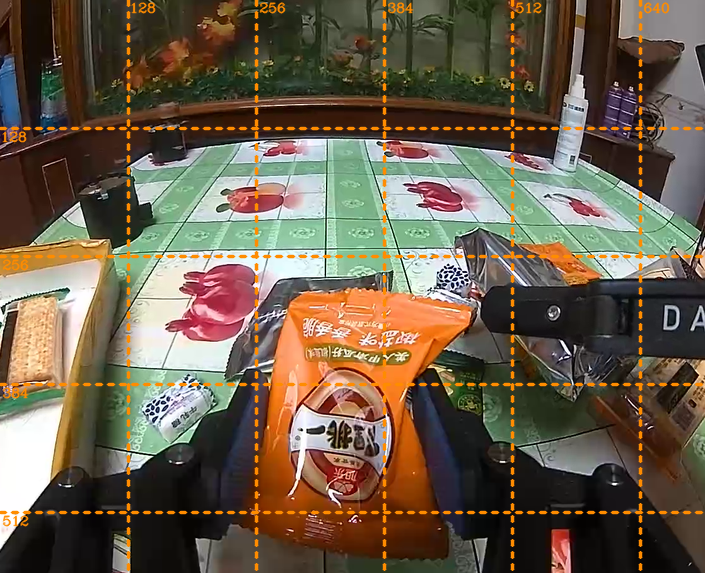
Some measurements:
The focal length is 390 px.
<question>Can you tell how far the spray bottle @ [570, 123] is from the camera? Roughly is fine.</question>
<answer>55 cm</answer>
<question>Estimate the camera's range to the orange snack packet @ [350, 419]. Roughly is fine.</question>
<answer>10 cm</answer>
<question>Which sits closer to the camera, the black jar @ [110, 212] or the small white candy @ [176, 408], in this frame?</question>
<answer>the small white candy</answer>
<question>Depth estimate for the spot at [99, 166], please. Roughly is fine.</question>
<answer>116 cm</answer>
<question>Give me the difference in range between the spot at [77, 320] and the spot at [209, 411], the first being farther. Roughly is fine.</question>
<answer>4 cm</answer>
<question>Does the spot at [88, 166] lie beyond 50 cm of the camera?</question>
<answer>yes</answer>
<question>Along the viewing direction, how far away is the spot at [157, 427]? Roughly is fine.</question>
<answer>16 cm</answer>
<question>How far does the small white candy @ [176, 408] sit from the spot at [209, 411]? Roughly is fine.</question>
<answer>2 cm</answer>
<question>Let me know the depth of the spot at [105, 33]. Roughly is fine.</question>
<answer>96 cm</answer>
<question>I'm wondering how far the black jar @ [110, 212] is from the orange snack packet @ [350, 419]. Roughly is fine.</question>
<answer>32 cm</answer>
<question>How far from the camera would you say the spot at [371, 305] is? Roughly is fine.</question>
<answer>13 cm</answer>
